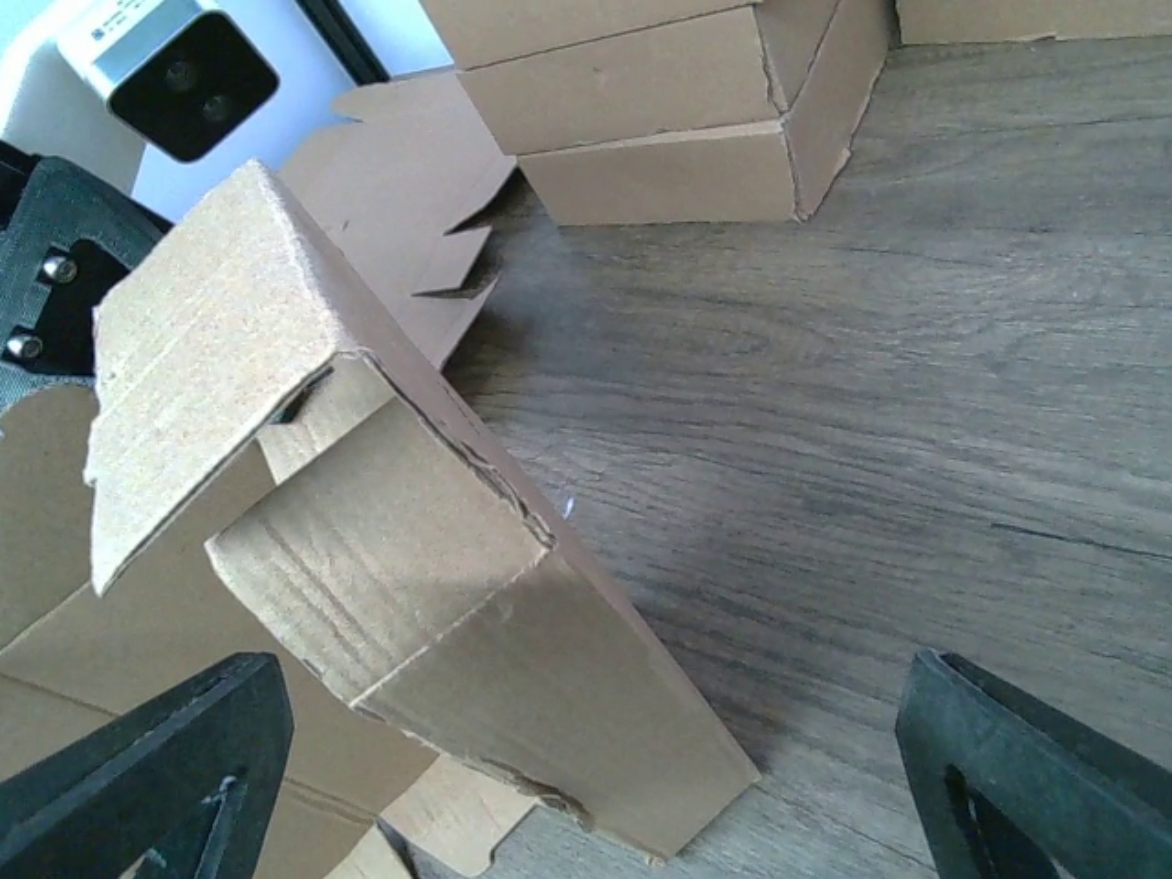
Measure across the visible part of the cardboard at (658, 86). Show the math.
True size ≈ 19.3 cm
Opposite edges: (489, 126), (816, 49)
Size in pixels = √((816 - 489)² + (126 - 49)²) = 336 px
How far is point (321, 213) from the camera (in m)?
0.672
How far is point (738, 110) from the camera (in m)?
0.367
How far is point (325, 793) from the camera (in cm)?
28.7
